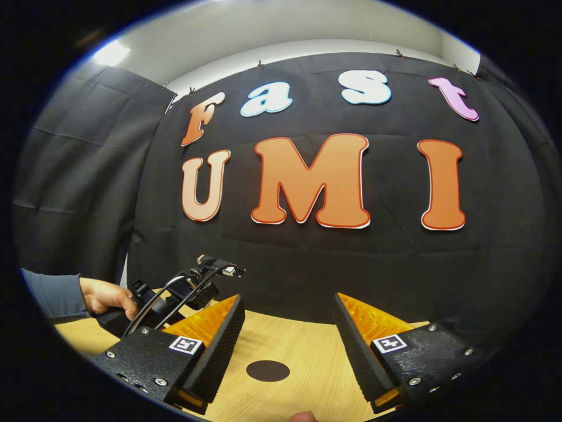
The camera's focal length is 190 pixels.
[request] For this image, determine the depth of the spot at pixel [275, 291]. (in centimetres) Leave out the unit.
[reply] 57.1
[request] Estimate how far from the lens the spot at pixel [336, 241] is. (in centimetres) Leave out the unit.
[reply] 49.2
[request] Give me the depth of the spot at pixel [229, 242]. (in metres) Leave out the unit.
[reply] 0.644
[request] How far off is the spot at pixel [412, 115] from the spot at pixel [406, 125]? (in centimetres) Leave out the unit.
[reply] 6.2
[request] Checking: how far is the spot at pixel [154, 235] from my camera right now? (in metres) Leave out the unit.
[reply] 0.798
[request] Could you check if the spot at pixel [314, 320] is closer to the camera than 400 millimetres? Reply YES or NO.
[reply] NO
